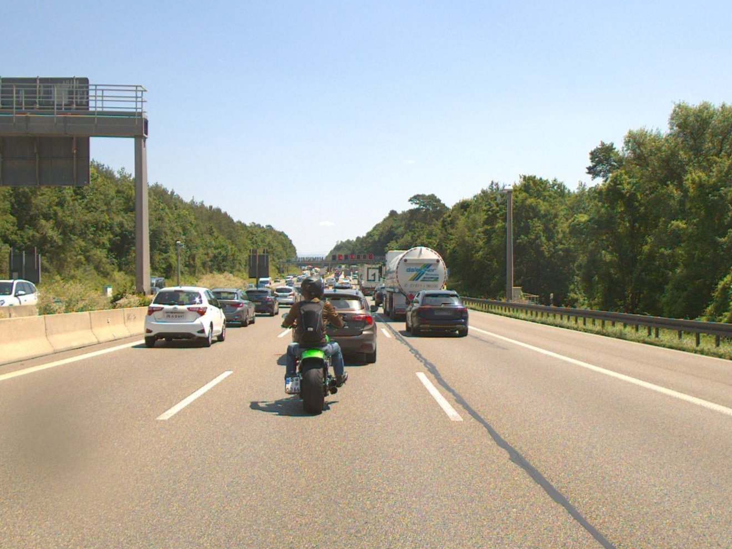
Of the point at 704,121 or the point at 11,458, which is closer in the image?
the point at 11,458

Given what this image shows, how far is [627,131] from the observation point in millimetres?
57596

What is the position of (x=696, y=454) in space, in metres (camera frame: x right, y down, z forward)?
(3.11, 1.61, 8.36)

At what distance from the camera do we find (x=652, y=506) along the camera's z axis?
6.48 metres

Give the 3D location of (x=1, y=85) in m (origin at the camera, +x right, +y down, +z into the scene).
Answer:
(-14.12, -6.99, 34.90)

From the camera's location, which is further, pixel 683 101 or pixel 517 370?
pixel 683 101

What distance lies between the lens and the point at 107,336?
2447 cm

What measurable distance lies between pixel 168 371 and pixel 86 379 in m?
1.84

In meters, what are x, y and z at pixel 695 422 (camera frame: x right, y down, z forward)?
(3.88, 1.66, 10.50)

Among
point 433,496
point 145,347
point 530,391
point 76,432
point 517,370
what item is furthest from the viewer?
point 145,347

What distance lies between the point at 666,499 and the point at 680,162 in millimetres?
50432

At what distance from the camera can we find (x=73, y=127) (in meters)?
33.7

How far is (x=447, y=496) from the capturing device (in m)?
6.61

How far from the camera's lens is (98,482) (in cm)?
697

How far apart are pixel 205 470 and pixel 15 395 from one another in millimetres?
6206

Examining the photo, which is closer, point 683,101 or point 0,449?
point 0,449

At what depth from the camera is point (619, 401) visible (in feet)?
40.7

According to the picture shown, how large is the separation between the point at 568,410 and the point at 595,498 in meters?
4.93

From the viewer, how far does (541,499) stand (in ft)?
21.5

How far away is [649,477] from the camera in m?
7.38

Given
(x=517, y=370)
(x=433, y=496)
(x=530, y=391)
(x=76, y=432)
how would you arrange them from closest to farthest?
(x=433, y=496) → (x=76, y=432) → (x=530, y=391) → (x=517, y=370)

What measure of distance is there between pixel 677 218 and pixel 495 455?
48908mm

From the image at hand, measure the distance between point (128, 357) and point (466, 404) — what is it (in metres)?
9.86
